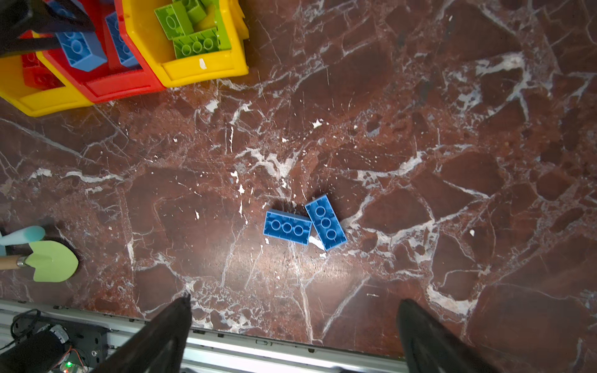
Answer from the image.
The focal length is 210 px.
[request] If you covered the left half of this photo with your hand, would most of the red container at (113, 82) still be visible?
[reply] No.
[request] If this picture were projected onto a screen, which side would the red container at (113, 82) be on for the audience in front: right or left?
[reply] Left.
